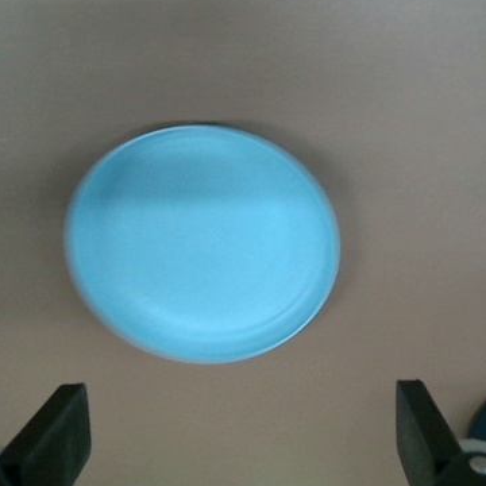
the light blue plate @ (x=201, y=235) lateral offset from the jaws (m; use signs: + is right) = -0.047
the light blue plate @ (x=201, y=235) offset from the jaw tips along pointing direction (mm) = 246
